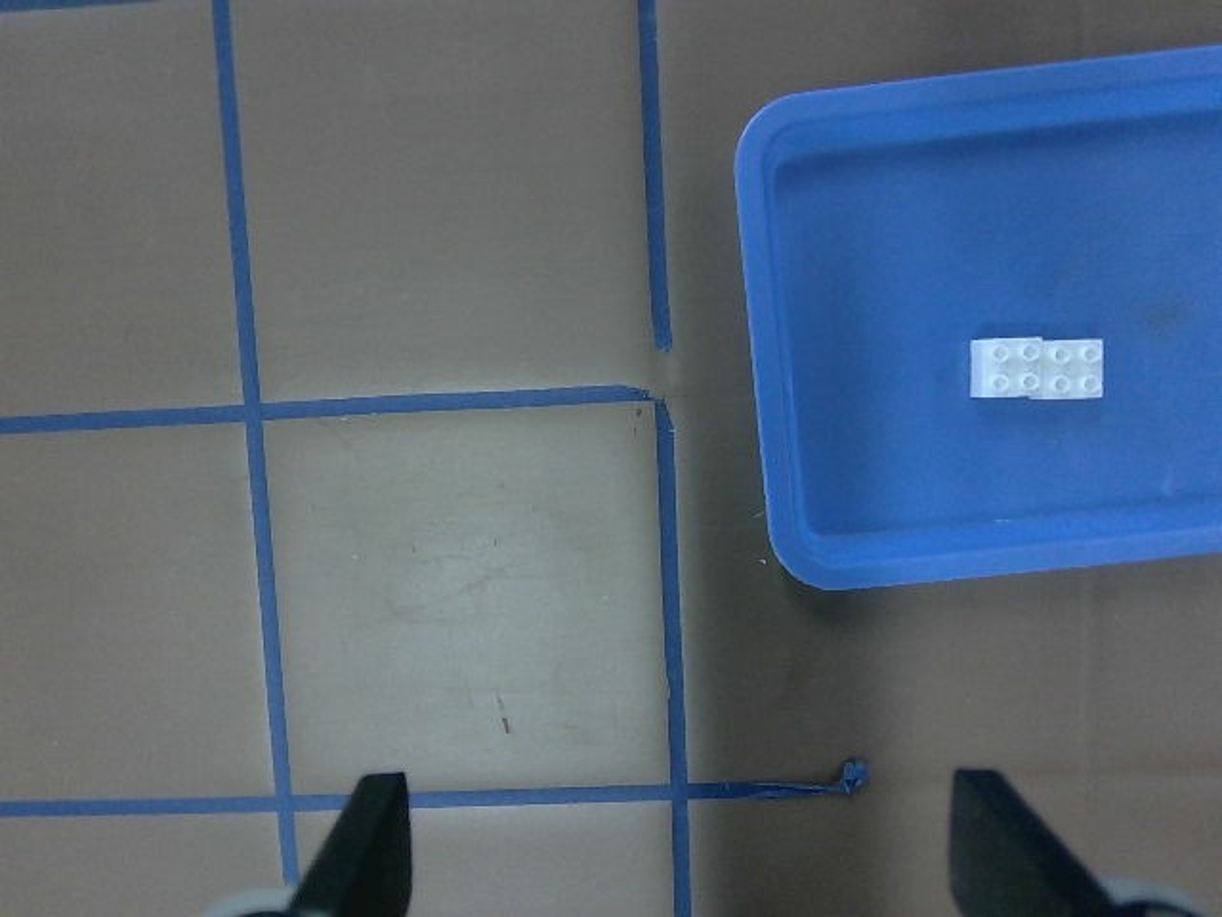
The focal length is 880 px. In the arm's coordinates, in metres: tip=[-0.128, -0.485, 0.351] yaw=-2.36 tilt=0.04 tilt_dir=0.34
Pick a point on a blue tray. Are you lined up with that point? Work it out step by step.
Blue tray: at (923, 218)
Spot straight below the gripper: (662, 505)
Error right in the image ≈ 0.149 m
Error up in the image ≈ 0.162 m
Image right, in the arm's axes = (cos(yaw), sin(yaw)) = (cos(-2.36), sin(-2.36)) = (-0.710, -0.704)
Image up, in the arm's axes = (-sin(yaw), cos(yaw)) = (0.704, -0.710)
Move = error right × image right + error up × image up = 0.149 × (-0.710, -0.704) + 0.162 × (0.704, -0.710) = (0.008, -0.220) m
Target = tip + move = (-0.128, -0.485) + (0.008, -0.220) = (-0.120, -0.705) m
Distance to move = √(0.008² + (-0.220)²) = 0.220 m
Lined up (within 0.02 m)? 0.220 ≥ 0.02, so no
